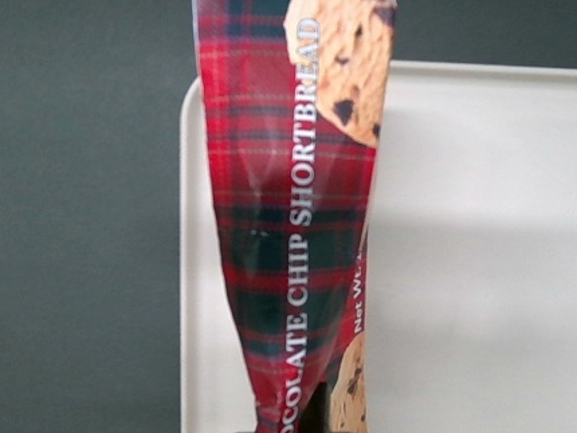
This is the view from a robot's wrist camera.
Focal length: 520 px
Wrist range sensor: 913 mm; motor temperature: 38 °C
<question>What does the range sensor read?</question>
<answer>The wrist range sensor reads 913 mm.</answer>
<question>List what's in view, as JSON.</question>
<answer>["chocolate chip shortbread package", "white tray", "dark grey-green surface"]</answer>
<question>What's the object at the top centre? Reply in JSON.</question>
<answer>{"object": "red tartan chocolate chip shortbread package"}</answer>
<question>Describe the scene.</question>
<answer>A red tartan package of chocolate chip shortbread is held upright in front of the camera, with pictures of cookies on it. Behind it is a white tray with rounded corners on a dark grey-green surface.</answer>
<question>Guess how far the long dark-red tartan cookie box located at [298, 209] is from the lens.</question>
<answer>4.1 inches</answer>
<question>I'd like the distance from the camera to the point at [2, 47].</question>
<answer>11.9 inches</answer>
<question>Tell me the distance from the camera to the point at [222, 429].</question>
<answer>12.2 inches</answer>
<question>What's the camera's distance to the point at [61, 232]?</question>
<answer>12.2 inches</answer>
